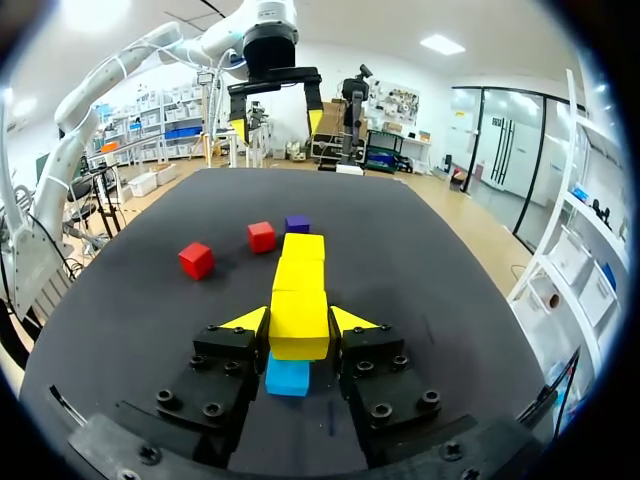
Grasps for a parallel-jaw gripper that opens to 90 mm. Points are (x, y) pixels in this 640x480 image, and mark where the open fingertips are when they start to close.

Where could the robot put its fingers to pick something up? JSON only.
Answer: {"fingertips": [[170, 265], [228, 266]]}

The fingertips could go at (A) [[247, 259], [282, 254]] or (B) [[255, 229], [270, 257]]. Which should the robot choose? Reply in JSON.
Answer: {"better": "B", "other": "misses"}

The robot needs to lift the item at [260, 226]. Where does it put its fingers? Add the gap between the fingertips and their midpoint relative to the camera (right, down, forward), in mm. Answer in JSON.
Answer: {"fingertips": [[243, 246], [278, 238]], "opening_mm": 53, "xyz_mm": [-63, 13, 293]}

